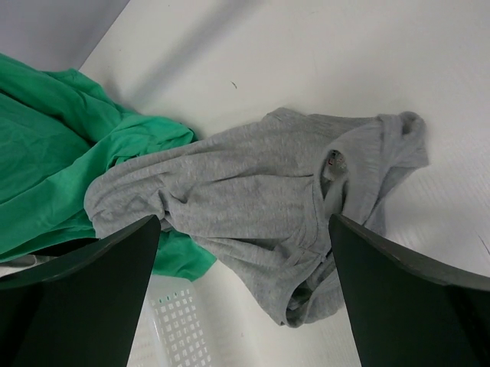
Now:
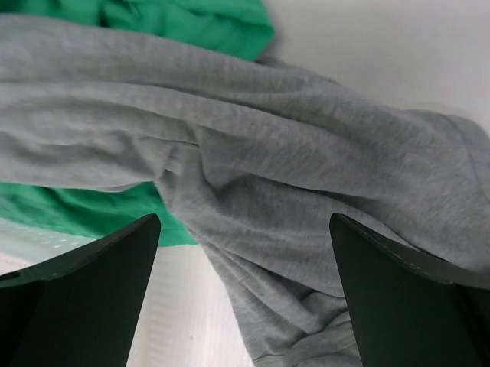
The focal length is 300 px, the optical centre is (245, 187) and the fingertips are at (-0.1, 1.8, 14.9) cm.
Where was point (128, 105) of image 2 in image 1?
[132, 180]
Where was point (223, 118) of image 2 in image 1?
[164, 165]
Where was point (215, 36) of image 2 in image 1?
[167, 146]
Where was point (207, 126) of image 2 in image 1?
[161, 172]
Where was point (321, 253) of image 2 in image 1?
[261, 213]
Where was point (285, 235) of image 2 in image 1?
[237, 213]
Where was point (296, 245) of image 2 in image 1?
[246, 216]
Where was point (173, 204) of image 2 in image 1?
[175, 223]
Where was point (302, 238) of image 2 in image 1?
[245, 210]
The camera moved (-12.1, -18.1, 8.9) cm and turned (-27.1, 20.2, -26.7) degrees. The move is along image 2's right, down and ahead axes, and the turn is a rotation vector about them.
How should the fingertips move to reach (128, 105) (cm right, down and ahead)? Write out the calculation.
Same point in image 1: (132, 180)
Lens distortion: small
With the camera's turn undone = (132, 180) rotated by (27.1, -20.2, 26.7) degrees = (11, -109)
Shift in y = -109 - 105 = -214 px
Pixels from centre = -109 - 187 = -296 px
Depth = (focal length · move down - pixels from centre · move ahead) / shift = (300 · (-18.1) - (-296) · 8.9) / (-214) = (-5430 - (-2634.4)) / (-214) = -2795.6 / (-214) = 13.1 cm
Right of the camera = (x - centre x) · depth / focal length = (128 - 245) · 13.1 / 300 = -5.1 cm
Down from the camera = (y - centre y) · depth / focal length = (105 - 187) · 13.1 / 300 = -3.6 cm
Offset = (right, down, depth) - fingertips = (-5.1, -3.6, 13.1) - (-0.1, 1.8, 14.9) = (-5.0, -5.4, -1.8) cm
Would the fingertips close on that exact spot? no
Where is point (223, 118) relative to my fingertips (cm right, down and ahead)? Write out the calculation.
Same point in image 1: (164, 165)
Lens distortion: small
With the camera's turn undone = (164, 165) rotated by (27.1, -20.2, 26.7) degrees = (70, -98)
Shift in y = -98 - 118 = -216 px
Pixels from centre = -98 - 187 = -285 px
Depth = (focal length · move down - pixels from centre · move ahead) / shift = (300 · (-18.1) - (-285) · 8.9) / (-216) = (-5430 - (-2536.5)) / (-216) = -2893.5 / (-216) = 13.4 cm
Right of the camera = (x - centre x) · depth / focal length = (223 - 245) · 13.4 / 300 = -1.0 cm
Down from the camera = (y - centre y) · depth / focal length = (118 - 187) · 13.4 / 300 = -3.1 cm
Offset = (right, down, depth) - fingertips = (-1.0, -3.1, 13.4) - (-0.1, 1.8, 14.9) = (-0.9, -4.9, -1.5) cm
Would the fingertips close on that exact spot? no
